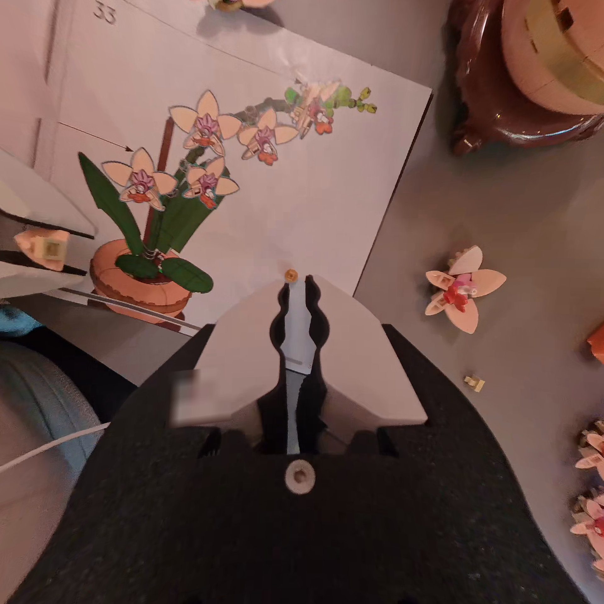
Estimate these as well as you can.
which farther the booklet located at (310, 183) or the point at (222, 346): the booklet located at (310, 183)
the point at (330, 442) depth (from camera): 173 millimeters
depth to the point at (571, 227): 148 millimeters
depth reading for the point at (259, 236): 151 millimeters
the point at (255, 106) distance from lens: 138 millimeters
